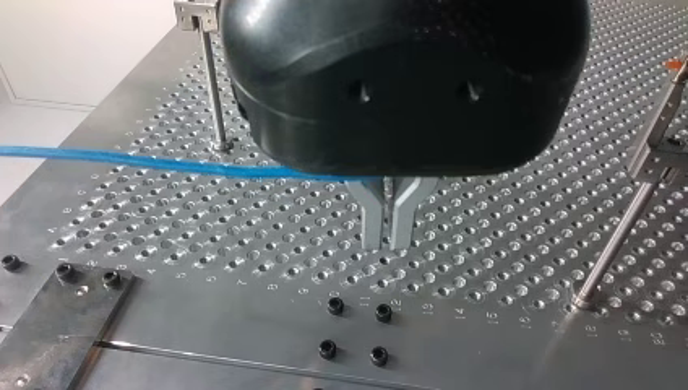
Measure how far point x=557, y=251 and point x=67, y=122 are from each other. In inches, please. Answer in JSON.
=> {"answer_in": 68.6}
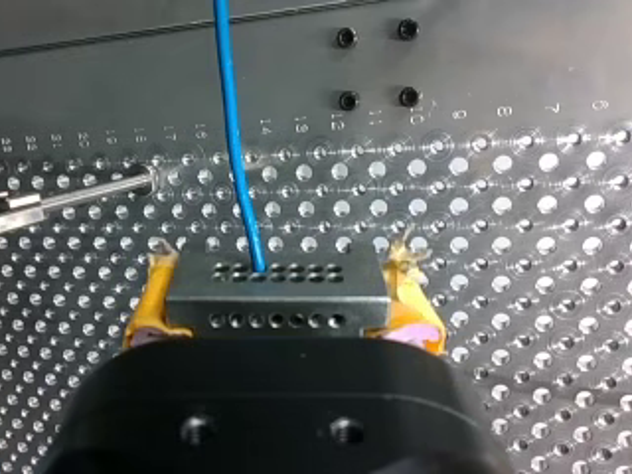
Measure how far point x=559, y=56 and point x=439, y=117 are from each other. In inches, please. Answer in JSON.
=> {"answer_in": 2.3}
